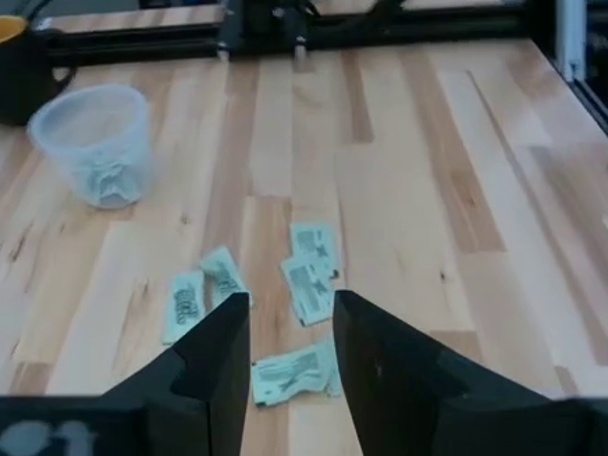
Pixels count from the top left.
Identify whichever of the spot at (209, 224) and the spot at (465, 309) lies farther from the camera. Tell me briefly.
The spot at (209, 224) is deeper.
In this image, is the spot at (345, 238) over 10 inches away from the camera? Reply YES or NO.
YES.
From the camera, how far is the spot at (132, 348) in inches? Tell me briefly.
The spot at (132, 348) sits about 12.8 inches away.
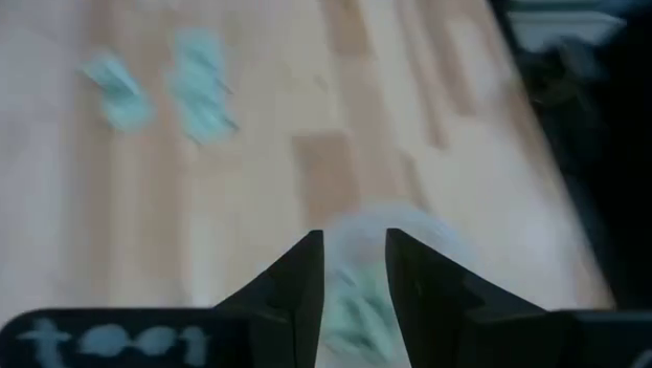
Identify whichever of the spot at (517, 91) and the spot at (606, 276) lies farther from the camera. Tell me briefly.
The spot at (517, 91) is deeper.
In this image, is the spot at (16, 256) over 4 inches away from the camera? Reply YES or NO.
YES.
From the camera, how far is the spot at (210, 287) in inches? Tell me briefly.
The spot at (210, 287) sits about 9.2 inches away.
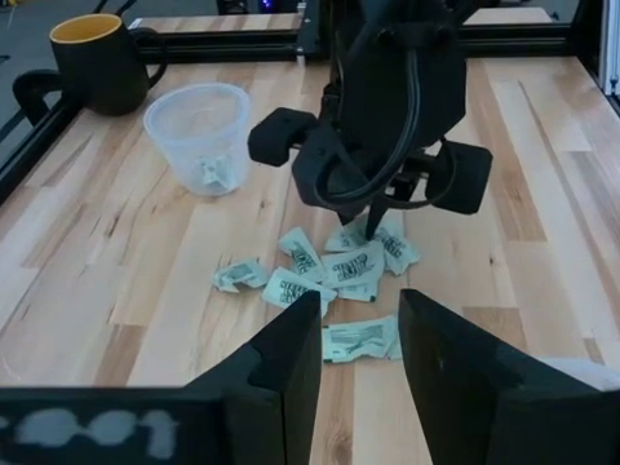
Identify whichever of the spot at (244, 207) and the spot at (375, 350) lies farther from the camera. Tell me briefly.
The spot at (244, 207) is deeper.
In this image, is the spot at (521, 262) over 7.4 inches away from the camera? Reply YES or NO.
YES.
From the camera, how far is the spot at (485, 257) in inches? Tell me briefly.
The spot at (485, 257) sits about 14.9 inches away.
